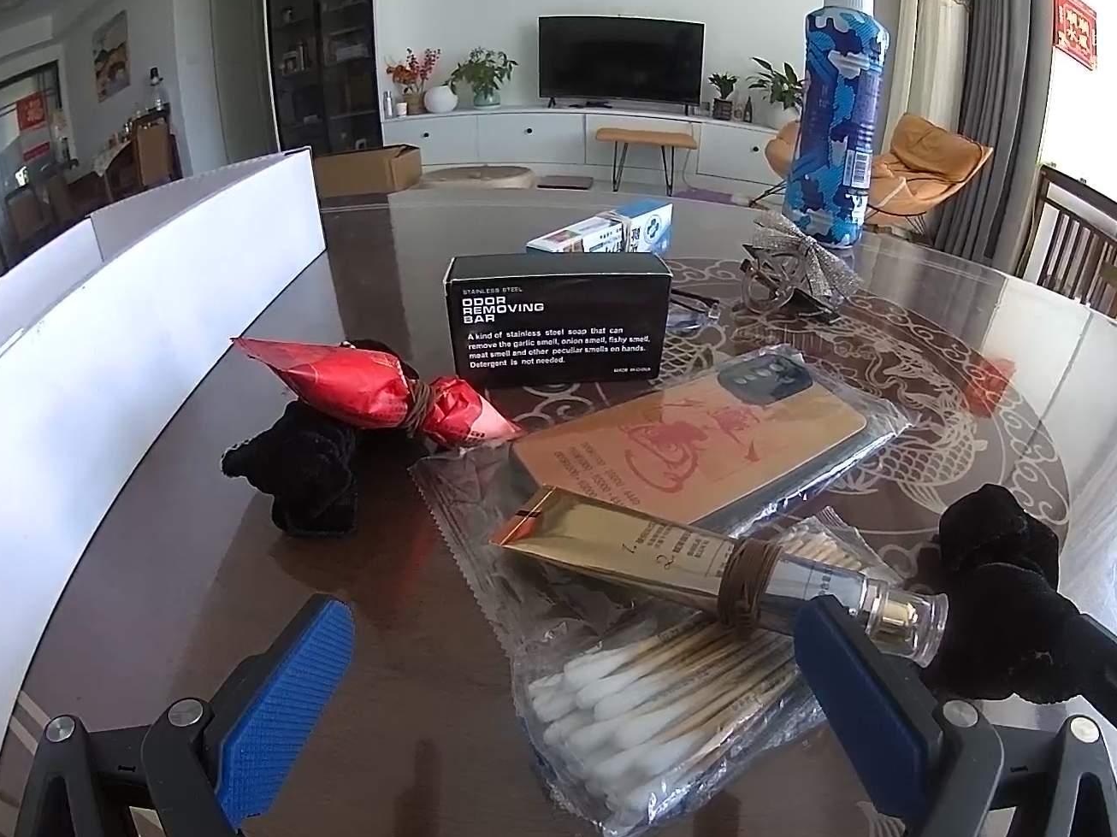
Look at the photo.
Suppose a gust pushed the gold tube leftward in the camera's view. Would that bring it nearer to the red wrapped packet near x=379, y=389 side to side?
Yes.
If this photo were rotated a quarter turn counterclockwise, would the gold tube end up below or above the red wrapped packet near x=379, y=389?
Above.
